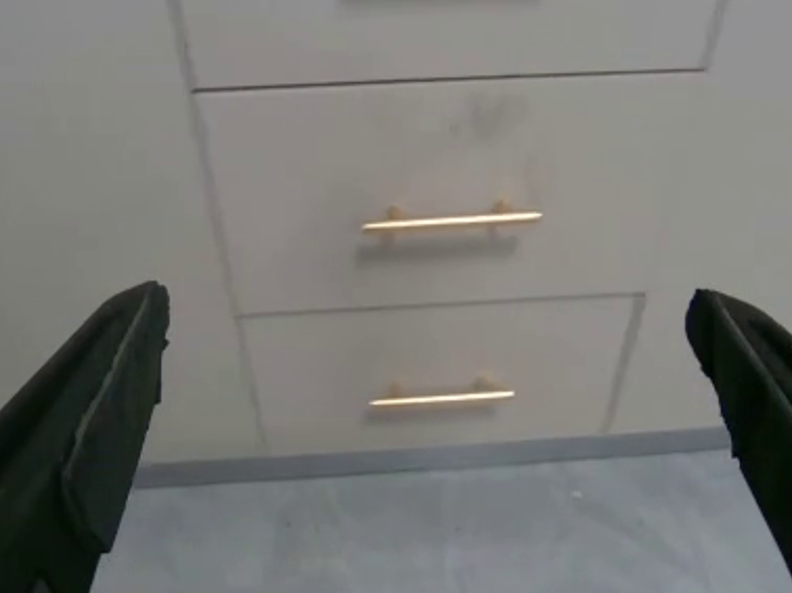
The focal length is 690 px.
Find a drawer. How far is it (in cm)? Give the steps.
Location: (304, 13)
Edge pixels: (185, 17), (711, 17)
Apparent size = 711 - 185 = 526 px
True size ~ 43.2 cm
Depth = focal length * true size / apparent size = 690 * 43.2 / 526 = 56.7 cm
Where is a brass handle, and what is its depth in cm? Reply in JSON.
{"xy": [485, 390], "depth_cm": 84.3}
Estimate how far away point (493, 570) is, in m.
0.788
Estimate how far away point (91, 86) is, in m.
0.548
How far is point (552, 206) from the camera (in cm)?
67.8
